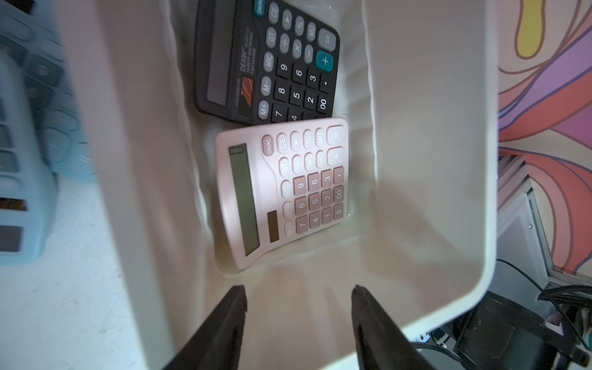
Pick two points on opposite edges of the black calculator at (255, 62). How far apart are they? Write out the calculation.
True size ≈ 14.6 cm
Edges: (194, 62), (337, 62)
Apparent size = 337 − 194 = 143 px
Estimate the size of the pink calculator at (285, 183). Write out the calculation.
True size ≈ 11.4 cm
Edges: (279, 123), (292, 240)
Apparent size = √((292 − 279)² + (240 − 123)²) = 118 px
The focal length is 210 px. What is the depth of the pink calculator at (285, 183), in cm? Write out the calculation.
Distance from the camera = focal length × true size ÷ apparent size = 210 × 11.4 ÷ 118 = 20.3 cm
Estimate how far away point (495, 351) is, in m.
0.21
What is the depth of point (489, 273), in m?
0.15
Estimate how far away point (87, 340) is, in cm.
19.4
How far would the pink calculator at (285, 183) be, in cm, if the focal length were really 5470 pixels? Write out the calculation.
Distance from the camera = focal length × true size ÷ apparent size = 5470 × 11.4 ÷ 118 = 528.5 cm
